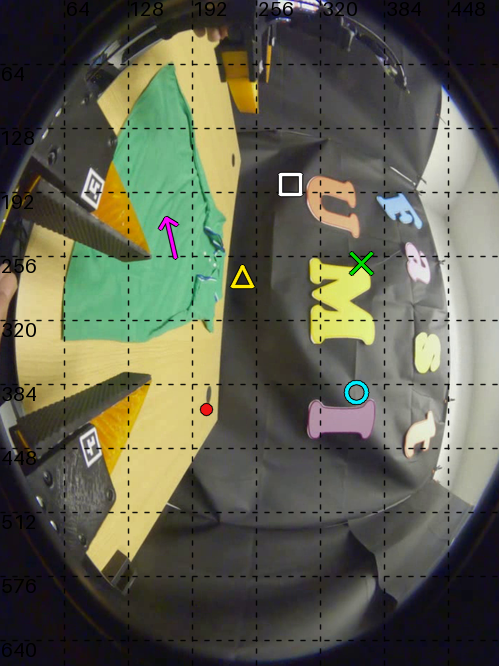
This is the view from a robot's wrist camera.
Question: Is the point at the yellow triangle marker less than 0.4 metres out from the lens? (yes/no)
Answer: No.

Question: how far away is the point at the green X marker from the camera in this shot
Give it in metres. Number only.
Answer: 0.826

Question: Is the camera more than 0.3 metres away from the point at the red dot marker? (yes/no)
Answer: Yes.

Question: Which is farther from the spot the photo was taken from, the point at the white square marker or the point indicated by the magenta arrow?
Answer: point at the white square marker

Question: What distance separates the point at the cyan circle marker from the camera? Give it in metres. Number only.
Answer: 0.742

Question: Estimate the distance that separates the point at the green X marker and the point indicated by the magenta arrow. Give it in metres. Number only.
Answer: 0.869

